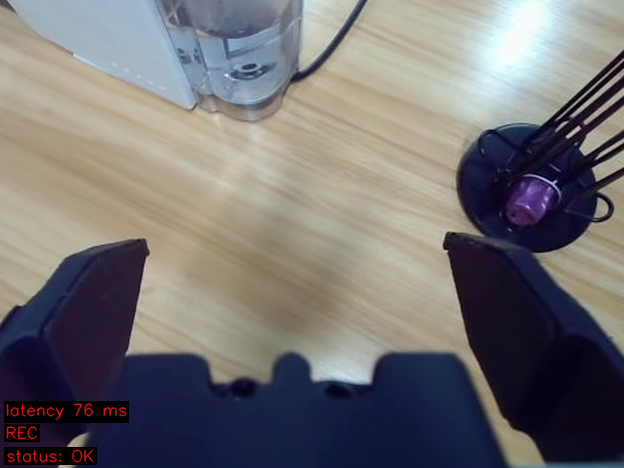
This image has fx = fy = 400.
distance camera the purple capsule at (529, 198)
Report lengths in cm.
~29.6cm
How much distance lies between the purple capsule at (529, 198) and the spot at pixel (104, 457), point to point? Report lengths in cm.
~31.5cm
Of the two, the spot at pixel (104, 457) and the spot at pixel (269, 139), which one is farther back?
the spot at pixel (269, 139)
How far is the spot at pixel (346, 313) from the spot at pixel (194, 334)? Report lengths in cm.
~12.1cm
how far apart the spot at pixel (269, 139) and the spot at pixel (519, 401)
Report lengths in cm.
~30.2cm
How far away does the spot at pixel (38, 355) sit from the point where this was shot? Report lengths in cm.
~6.8cm
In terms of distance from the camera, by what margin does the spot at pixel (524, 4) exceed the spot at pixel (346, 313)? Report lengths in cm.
~8.5cm
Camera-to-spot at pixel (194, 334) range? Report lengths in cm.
~30.1cm
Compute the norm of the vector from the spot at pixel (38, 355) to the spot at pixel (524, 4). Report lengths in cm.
~47.5cm
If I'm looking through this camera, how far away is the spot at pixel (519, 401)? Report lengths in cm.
~8.2cm
